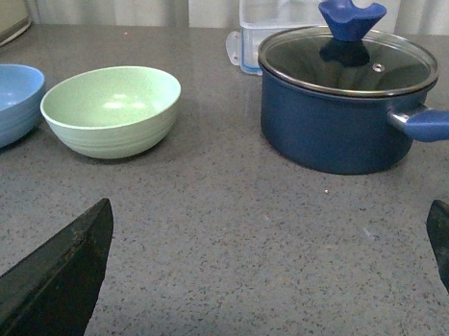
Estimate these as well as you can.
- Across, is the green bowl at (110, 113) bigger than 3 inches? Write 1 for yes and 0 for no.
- 1
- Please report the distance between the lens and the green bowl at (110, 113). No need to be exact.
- 17 inches
